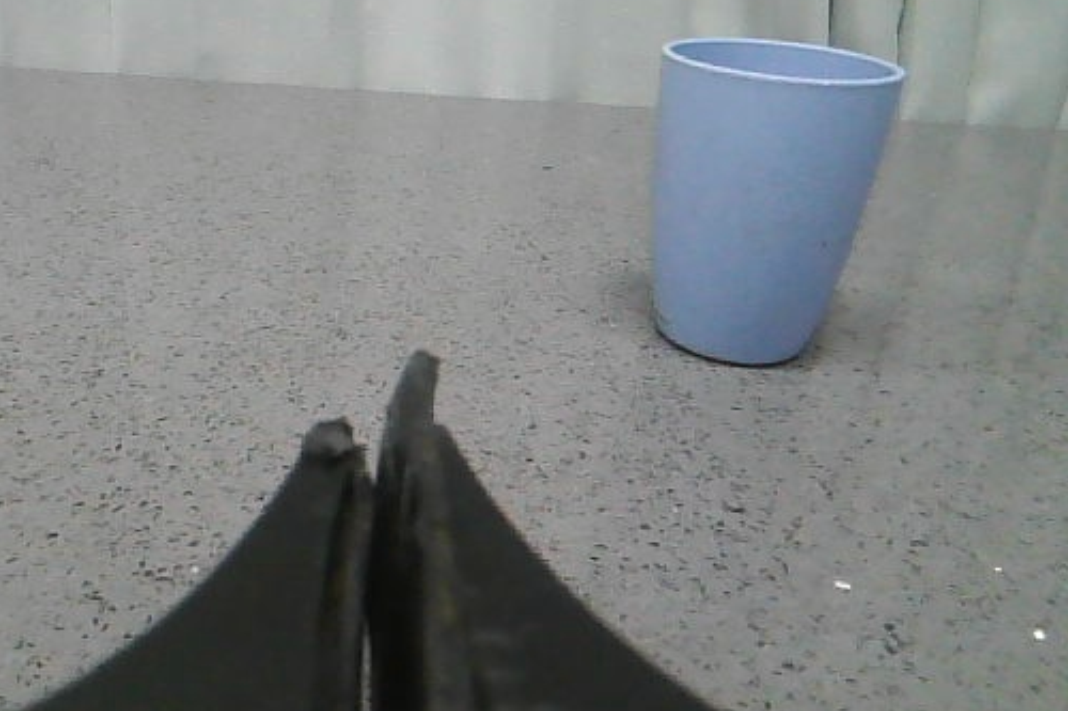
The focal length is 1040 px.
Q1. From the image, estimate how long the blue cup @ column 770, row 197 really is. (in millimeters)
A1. ~122 mm

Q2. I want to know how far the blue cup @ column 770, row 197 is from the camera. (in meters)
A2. ~0.340 m

